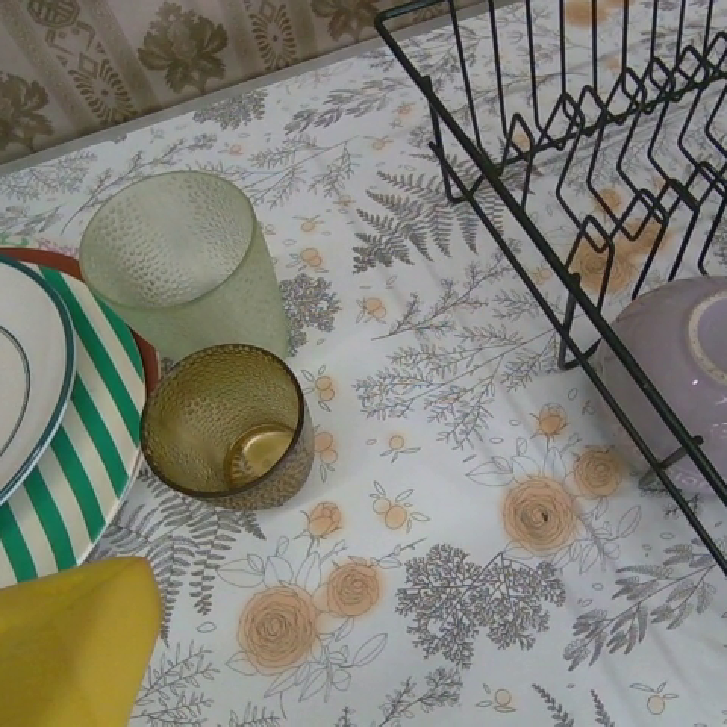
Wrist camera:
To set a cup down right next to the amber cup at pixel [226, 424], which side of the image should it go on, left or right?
left
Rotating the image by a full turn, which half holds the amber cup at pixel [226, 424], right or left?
left
